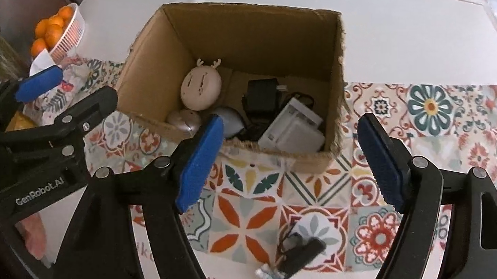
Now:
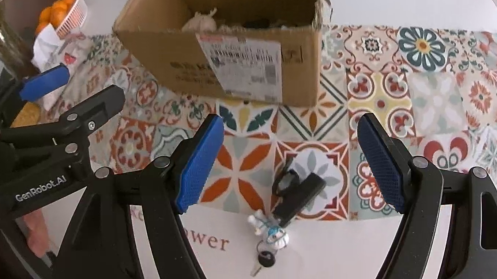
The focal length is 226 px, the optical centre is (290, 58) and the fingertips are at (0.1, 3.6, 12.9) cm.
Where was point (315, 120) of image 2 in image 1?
[319, 187]
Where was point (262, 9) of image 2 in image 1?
[271, 66]
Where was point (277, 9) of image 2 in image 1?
[288, 70]
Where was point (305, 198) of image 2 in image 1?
[307, 259]
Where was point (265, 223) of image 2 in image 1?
[271, 276]
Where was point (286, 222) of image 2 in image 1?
[290, 276]
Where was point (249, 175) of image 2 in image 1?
[256, 233]
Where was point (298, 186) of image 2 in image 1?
[302, 248]
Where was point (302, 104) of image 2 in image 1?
[309, 173]
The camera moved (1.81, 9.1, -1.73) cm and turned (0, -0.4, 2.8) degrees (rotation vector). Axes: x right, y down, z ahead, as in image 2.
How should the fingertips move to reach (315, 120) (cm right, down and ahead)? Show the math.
In image 1: (319, 187)
Lens distortion: too large to triangulate
Depth ~ 28.4 cm
Right of the camera ~ 3.3 cm
Down from the camera ~ 8.1 cm
Offset = (right, down, depth) - fingertips = (3.3, 8.1, 28.4) - (0.1, 3.6, 12.9) = (3.2, 4.5, 15.5) cm
Between the fingers? no
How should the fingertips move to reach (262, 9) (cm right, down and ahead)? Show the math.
In image 1: (271, 66)
Lens distortion: small
Without the rotation = (271, 66) rotated by (0, 0.4, -2.8) degrees = (273, 67)
Parallax in y = 67 - 9 = 58 px
Pixels from centre = 67 - 58 = 9 px
Depth = (focal length * move down - pixels from centre * move ahead) / parallax = (226 * 9.1 - 9 * (-1.73)) / 58 = (2056.6 - (-15.57)) / 58 = 2072.17 / 58 = 35.7 cm
Right of the camera ~ -4.6 cm
Down from the camera ~ -7.9 cm
Offset = (right, down, depth) - fingertips = (-4.6, -7.9, 35.7) - (0.1, 3.6, 12.9) = (-4.7, -11.5, 22.8) cm
Between the fingers? no
